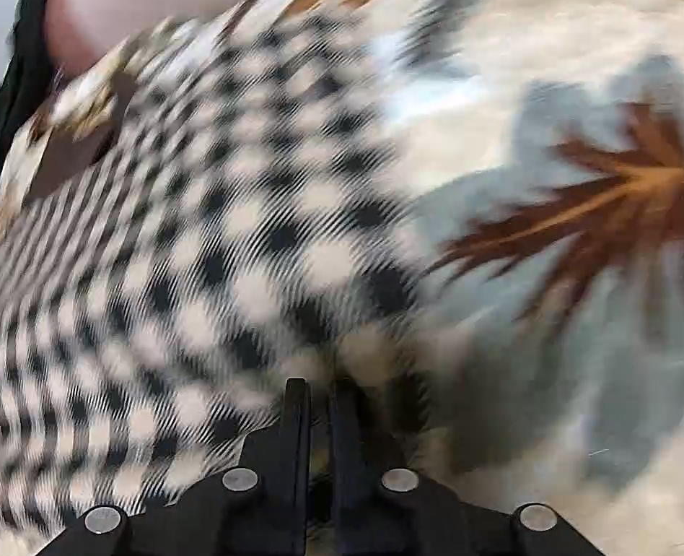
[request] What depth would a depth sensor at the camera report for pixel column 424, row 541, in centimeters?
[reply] About 6.3 cm from the camera.
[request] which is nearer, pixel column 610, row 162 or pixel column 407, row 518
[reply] Pixel column 407, row 518 is closest.
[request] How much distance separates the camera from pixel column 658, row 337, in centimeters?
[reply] Around 9.6 cm.
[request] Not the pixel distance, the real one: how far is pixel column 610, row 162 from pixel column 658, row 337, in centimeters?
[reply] I get 6.3 cm.
